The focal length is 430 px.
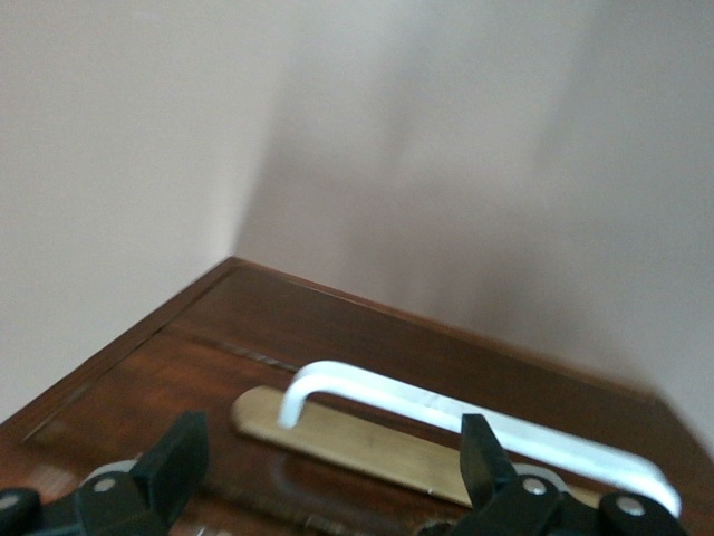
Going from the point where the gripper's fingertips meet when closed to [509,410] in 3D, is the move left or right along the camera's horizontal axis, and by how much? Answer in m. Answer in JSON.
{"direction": "right", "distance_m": 0.097}

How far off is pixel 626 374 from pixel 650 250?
0.098m

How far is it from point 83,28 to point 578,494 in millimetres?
400

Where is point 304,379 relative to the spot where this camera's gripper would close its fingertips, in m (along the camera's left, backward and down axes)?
(0.013, -0.013, -0.019)

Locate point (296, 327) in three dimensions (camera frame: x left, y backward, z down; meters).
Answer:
(0.040, -0.270, 0.034)

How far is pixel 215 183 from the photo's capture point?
12.45 inches

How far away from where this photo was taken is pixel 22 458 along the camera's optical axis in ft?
0.494

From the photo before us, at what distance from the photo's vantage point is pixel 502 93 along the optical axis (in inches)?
10.56

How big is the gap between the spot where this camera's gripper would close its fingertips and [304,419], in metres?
0.028

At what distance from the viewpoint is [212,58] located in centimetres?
28.6

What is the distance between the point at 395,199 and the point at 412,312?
0.286ft

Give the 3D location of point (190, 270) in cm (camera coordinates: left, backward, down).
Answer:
(13.6, -34.5, -0.2)

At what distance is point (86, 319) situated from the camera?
1.239ft

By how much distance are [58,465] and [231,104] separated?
0.233 metres

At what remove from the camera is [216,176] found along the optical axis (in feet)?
1.031

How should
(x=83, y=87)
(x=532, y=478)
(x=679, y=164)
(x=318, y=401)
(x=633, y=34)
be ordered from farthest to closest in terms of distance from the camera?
(x=83, y=87) > (x=679, y=164) > (x=633, y=34) > (x=318, y=401) > (x=532, y=478)

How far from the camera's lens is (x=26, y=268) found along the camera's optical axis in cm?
36.8

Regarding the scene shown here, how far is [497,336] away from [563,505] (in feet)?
0.768

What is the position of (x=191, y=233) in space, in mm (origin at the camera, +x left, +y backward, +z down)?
(131, -333, -30)

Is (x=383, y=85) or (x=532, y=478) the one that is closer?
(x=532, y=478)

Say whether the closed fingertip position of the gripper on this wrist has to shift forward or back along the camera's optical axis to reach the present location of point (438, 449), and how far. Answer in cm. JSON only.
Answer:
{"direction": "forward", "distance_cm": 2.8}

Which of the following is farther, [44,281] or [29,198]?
[44,281]

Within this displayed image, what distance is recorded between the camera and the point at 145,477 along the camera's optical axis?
0.113 m

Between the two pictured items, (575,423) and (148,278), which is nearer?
(575,423)

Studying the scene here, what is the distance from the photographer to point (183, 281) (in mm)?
350

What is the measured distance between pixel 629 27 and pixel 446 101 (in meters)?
0.109

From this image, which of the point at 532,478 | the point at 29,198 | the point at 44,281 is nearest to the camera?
the point at 532,478
